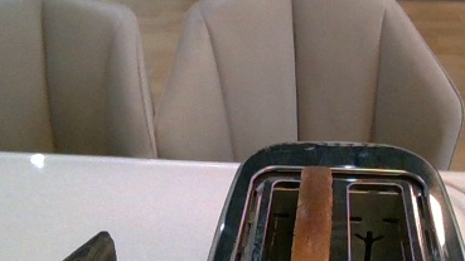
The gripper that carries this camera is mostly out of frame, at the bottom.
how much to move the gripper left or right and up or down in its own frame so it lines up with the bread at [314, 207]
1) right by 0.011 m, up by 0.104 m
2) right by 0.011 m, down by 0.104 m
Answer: 2
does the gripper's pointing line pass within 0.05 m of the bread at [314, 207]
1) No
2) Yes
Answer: 1
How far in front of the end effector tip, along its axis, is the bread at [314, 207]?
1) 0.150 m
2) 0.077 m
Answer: 1
